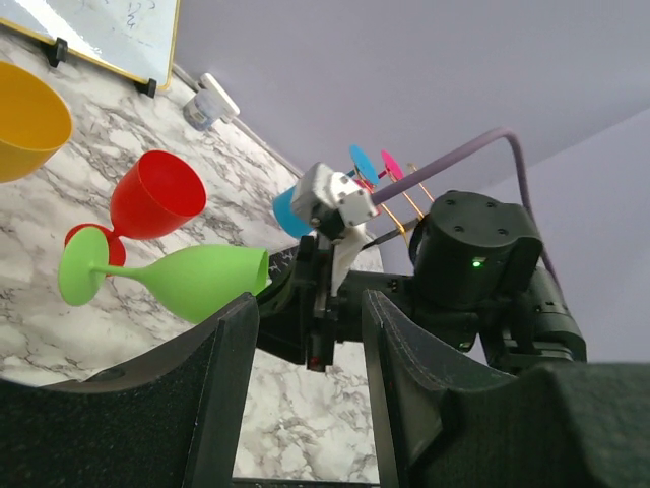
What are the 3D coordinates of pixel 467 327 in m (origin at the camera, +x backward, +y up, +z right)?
(-0.289, -0.057, 0.101)

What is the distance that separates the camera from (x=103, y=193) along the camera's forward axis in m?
0.544

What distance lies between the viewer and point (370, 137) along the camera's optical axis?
1.017 metres

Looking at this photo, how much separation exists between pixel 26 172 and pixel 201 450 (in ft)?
1.215

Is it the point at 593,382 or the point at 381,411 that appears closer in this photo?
the point at 593,382

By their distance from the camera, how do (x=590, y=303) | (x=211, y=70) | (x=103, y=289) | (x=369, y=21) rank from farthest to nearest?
1. (x=590, y=303)
2. (x=211, y=70)
3. (x=369, y=21)
4. (x=103, y=289)

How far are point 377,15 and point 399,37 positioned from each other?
0.217ft

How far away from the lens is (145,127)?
66.6cm

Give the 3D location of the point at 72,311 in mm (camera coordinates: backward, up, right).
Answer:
(-446, -70, -290)

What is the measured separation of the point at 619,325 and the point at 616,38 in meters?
0.625

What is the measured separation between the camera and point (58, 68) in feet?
1.870

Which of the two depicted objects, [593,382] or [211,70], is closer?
[593,382]

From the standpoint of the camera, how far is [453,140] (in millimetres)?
1042

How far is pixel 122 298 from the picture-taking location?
502mm

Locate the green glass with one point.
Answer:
[188,280]

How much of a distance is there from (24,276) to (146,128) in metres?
0.338

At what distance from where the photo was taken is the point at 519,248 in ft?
0.816

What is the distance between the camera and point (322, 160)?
1069 millimetres

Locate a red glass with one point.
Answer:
[156,195]
